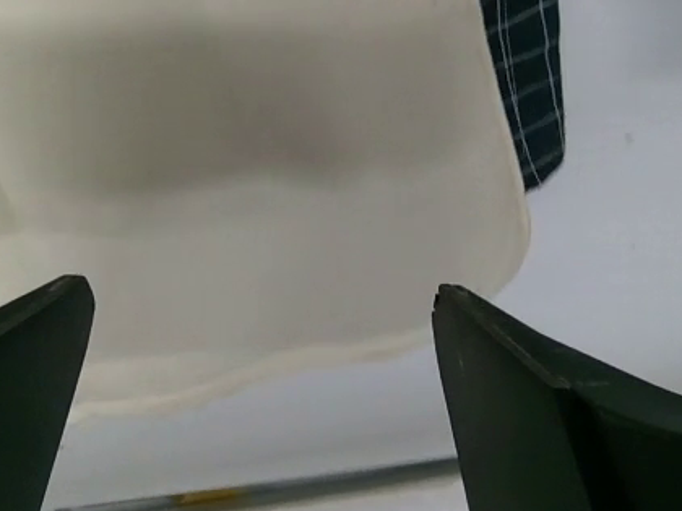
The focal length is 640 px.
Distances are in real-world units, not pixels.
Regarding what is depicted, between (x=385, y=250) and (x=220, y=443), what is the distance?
0.448ft

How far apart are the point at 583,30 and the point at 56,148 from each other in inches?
8.49

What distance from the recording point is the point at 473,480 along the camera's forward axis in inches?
4.87

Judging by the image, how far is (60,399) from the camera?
13.0 cm

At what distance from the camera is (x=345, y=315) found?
30.9cm

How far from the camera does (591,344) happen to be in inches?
14.25

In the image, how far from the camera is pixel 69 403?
0.445ft

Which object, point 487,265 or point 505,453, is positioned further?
point 487,265

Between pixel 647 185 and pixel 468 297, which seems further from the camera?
pixel 647 185

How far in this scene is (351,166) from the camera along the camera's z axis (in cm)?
26.7

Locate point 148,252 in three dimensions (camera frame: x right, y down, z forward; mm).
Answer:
(-82, -2, 265)

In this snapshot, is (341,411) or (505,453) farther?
(341,411)

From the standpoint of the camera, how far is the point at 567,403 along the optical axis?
0.084 metres

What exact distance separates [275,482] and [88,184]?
0.202m

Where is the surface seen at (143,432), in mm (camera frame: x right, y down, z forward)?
(-99, 89, 316)

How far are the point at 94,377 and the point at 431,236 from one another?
0.168 m

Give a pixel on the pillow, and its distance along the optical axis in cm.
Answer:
(220, 72), 23.2 cm

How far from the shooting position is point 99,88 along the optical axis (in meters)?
0.224
